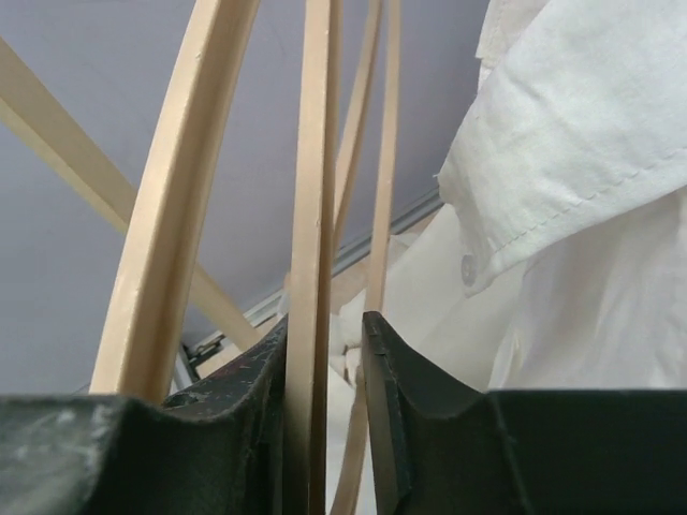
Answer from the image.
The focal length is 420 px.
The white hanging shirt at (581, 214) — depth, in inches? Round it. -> Around 3 in
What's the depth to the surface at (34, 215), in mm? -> Around 359 mm
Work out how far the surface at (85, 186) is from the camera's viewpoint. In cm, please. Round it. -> Around 23 cm
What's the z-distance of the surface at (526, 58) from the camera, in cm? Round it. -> Around 8 cm
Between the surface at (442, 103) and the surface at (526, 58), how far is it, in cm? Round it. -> Around 49 cm
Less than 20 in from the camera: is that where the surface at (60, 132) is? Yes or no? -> Yes
